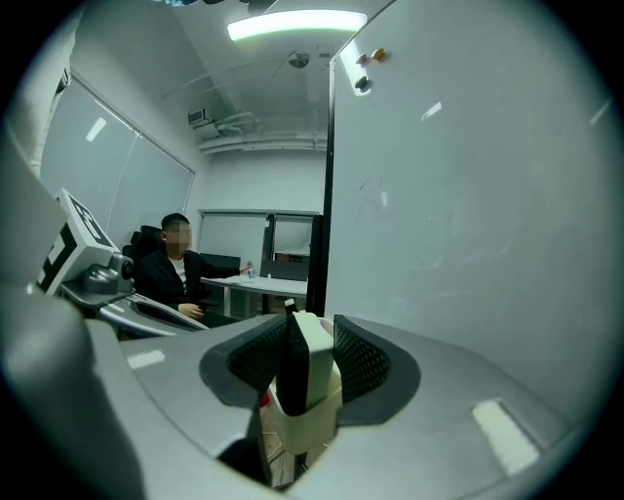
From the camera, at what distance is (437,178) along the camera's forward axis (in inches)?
3.67

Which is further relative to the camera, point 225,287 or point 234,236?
point 234,236

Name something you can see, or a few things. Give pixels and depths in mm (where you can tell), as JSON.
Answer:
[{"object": "cream box", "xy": [307, 426]}, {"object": "eraser", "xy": [316, 364], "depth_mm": 88}, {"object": "person", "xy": [174, 262]}]

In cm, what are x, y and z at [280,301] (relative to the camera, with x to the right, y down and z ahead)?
(-55.7, 94.4, 242.8)

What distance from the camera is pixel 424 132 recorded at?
0.098 meters

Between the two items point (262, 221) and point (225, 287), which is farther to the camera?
point (262, 221)

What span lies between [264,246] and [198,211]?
4.720ft

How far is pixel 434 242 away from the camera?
0.095 m

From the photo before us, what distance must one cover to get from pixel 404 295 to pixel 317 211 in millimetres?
2115

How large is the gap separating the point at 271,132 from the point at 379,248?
252.4 centimetres

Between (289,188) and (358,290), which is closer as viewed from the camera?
(358,290)

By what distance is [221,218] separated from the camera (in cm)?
229.1

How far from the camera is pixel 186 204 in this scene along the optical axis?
6.440ft

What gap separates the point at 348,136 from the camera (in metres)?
0.206

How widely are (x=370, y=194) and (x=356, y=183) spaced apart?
0.034 m

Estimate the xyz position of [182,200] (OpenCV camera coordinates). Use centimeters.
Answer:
(-210.1, -74.2, 187.8)

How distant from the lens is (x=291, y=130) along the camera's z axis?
1874mm

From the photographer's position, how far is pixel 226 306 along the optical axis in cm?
146.6
